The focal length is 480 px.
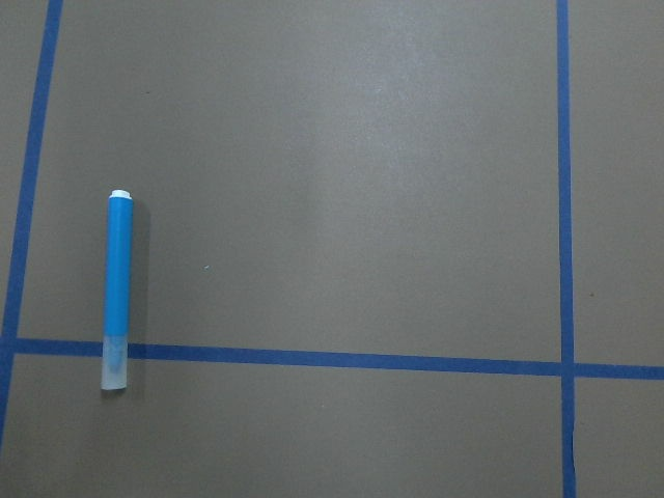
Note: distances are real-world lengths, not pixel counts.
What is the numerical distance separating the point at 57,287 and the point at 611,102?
44.6 cm

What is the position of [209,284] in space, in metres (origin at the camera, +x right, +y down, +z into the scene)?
(-0.086, 0.026, 0.336)

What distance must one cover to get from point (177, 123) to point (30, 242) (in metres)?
0.130

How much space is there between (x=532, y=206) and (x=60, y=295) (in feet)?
1.142

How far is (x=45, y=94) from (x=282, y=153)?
0.175m

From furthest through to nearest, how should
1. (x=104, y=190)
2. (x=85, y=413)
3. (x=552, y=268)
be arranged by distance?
(x=552, y=268) → (x=104, y=190) → (x=85, y=413)

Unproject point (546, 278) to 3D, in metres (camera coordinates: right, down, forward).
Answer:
(0.162, 0.024, 0.363)

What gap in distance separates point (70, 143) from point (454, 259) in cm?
29.1

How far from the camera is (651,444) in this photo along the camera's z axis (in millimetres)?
353

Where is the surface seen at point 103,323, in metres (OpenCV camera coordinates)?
(-0.155, 0.051, 0.323)

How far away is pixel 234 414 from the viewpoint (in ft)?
1.066

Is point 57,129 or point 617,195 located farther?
point 617,195

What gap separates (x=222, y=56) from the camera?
0.361 m

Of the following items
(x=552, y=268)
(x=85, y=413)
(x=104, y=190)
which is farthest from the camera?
(x=552, y=268)

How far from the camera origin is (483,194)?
368 mm

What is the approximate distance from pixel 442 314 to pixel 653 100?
10.14 inches

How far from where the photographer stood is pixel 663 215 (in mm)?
381

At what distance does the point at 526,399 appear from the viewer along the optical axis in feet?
1.141

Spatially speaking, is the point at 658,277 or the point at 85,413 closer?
the point at 85,413

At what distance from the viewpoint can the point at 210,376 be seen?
327 mm

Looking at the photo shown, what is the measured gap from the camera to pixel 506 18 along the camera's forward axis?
0.393 m

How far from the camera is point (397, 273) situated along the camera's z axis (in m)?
0.352

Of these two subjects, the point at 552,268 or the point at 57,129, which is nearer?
the point at 57,129
